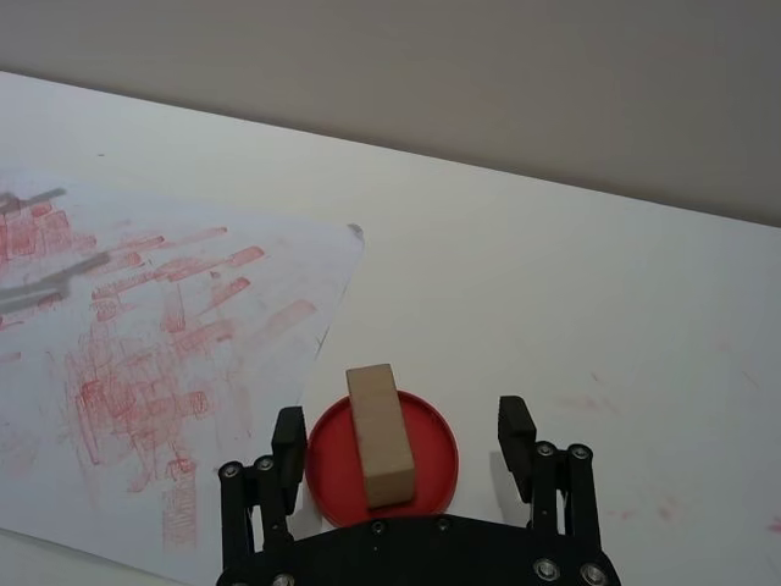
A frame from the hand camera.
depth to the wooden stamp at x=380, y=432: 18 cm
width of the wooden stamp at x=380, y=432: 2 cm
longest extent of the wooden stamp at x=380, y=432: 5 cm
